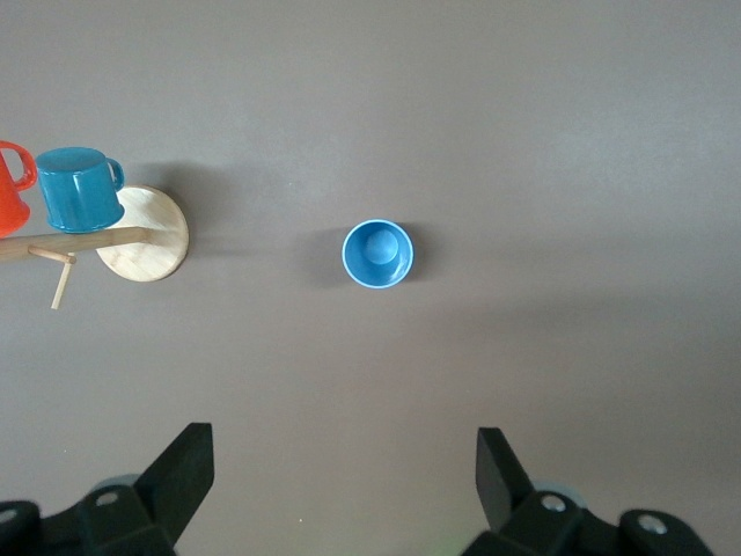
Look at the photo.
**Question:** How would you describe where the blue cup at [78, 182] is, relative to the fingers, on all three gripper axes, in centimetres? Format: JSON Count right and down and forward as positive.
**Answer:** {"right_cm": -29, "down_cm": -14, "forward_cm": 30}

